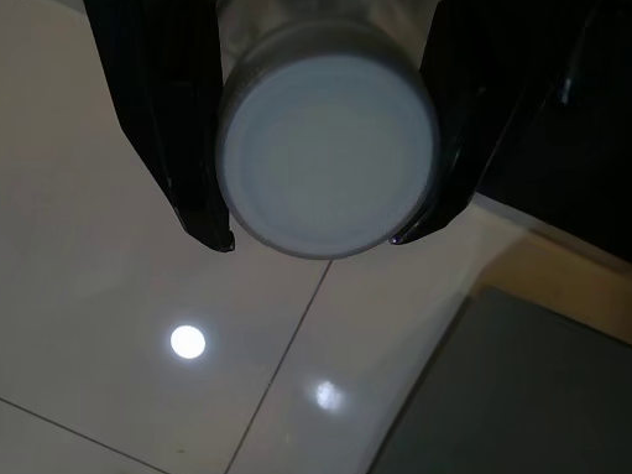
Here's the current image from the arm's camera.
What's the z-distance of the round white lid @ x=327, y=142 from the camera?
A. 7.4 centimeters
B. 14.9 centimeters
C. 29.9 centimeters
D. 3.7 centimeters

A. 7.4 centimeters

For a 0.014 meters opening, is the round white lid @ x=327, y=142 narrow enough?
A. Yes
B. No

B. No

